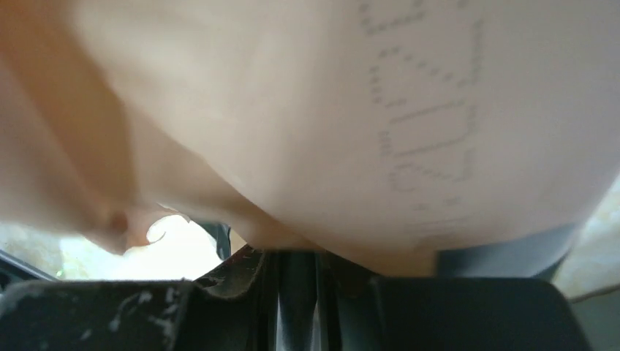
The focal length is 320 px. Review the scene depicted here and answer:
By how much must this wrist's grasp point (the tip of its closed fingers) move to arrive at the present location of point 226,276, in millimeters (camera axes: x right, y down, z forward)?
(-17, 4, -71)

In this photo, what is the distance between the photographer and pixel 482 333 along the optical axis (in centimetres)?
3.0

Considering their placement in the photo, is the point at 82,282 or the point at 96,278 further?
the point at 96,278

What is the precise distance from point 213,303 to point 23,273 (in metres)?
0.57

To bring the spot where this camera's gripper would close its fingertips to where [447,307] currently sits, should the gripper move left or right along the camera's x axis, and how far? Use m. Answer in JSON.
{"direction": "right", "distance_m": 0.018}

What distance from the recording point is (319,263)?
90 millimetres

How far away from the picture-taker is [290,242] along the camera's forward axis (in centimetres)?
10.2

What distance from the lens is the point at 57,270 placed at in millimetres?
423

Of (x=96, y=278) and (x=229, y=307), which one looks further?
(x=96, y=278)

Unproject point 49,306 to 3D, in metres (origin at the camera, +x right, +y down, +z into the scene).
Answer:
(-0.026, 0.013, 0.032)

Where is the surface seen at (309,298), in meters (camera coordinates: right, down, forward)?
(0.000, 0.040, 0.104)

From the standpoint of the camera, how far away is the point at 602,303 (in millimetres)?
210

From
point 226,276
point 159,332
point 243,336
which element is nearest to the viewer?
point 159,332

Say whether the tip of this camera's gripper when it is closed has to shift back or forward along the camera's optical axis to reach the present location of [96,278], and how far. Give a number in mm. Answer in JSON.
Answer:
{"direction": "forward", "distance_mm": 254}

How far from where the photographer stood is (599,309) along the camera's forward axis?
0.21 metres

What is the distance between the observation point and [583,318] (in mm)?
209

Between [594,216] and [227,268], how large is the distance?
9.19 inches

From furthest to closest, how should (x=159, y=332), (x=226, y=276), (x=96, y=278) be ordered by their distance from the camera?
(x=96, y=278)
(x=226, y=276)
(x=159, y=332)

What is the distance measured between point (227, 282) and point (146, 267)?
34.2cm

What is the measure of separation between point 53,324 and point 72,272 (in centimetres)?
49.2

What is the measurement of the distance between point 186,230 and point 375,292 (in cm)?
30.8

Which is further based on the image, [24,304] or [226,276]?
[226,276]

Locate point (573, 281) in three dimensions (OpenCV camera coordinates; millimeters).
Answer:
(188, 74, 223)

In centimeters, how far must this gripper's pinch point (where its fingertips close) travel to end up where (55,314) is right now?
12.0

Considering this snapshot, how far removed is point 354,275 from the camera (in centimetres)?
7.8

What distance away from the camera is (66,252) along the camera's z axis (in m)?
0.40

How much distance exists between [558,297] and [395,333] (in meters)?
0.02
